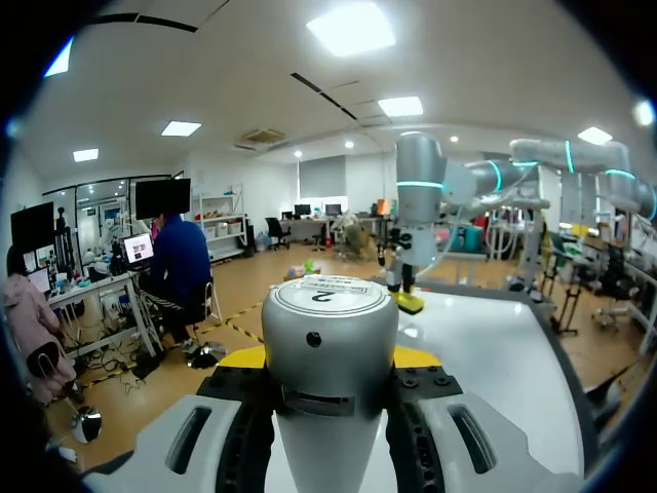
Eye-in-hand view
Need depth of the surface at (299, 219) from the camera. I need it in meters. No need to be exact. 5.6
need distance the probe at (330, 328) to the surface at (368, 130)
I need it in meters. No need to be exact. 4.4
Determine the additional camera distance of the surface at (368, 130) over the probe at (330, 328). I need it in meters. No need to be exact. 3.6
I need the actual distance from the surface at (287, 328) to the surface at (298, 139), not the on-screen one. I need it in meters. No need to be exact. 5.0
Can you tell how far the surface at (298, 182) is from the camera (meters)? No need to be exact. 6.0
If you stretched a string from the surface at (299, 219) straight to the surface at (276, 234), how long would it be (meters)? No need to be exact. 0.7
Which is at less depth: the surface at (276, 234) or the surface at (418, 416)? surface at (418, 416)
